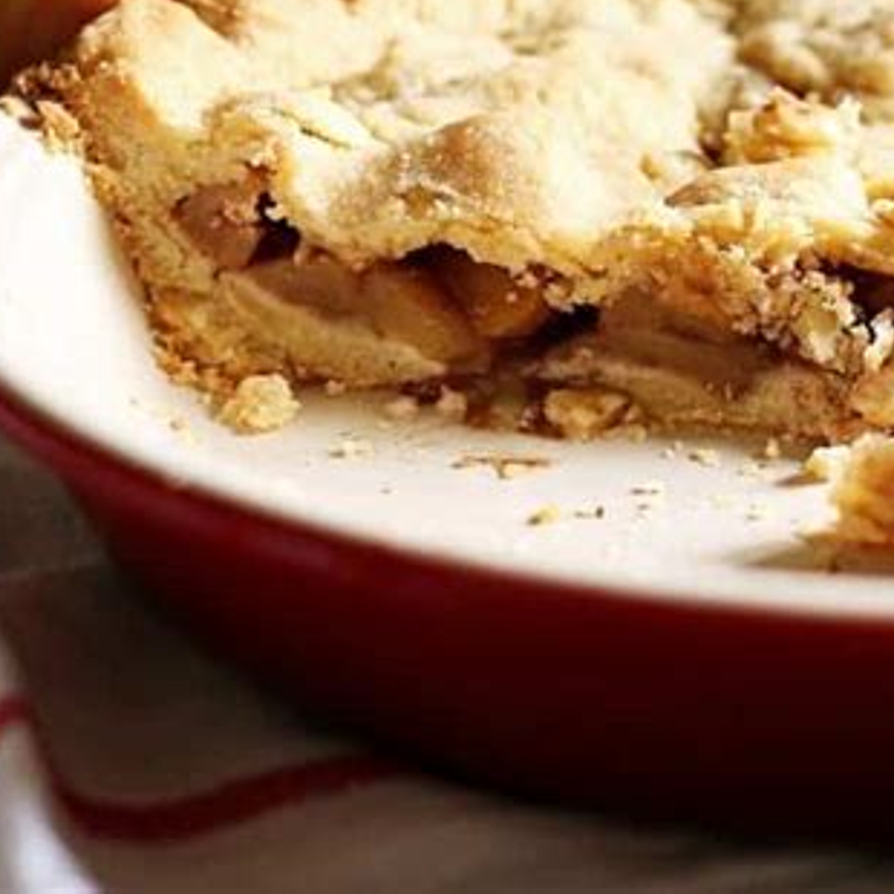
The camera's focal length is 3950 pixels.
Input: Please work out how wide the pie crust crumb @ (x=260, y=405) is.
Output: 1.2cm.
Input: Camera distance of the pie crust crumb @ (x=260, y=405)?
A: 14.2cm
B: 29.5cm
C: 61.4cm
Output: C
